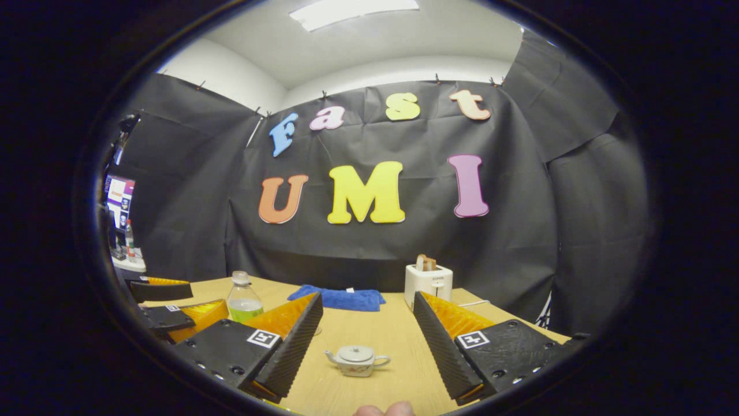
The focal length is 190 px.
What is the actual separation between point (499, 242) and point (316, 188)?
900 millimetres

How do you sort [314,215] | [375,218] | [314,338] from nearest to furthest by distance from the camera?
1. [314,338]
2. [375,218]
3. [314,215]

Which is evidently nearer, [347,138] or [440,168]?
[440,168]

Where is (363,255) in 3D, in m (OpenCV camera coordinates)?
(-0.032, 0.200, 0.746)

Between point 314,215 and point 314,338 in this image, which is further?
point 314,215

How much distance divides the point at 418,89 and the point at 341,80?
149.4 cm

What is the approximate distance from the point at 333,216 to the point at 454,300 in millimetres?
653

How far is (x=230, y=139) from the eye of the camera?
98.2 centimetres

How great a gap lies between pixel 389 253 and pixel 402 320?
0.331 metres

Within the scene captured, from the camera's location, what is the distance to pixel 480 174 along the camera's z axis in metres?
0.675

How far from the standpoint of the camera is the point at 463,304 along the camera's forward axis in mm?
512

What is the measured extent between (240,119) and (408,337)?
1867 mm

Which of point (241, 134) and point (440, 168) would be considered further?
point (241, 134)

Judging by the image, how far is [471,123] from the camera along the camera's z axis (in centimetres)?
75.2

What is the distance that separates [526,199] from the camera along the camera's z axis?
593 mm

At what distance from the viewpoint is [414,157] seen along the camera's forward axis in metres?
0.803

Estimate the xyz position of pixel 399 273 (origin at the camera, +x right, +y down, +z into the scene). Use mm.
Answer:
(116, 281, 712)

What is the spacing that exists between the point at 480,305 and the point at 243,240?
123.0 centimetres

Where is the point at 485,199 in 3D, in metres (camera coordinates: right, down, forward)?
(0.481, -0.067, 0.658)

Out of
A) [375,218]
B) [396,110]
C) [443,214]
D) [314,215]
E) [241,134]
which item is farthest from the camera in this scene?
[241,134]

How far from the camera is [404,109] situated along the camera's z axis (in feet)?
2.980

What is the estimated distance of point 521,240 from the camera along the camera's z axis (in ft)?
1.910

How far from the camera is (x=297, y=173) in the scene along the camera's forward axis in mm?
942
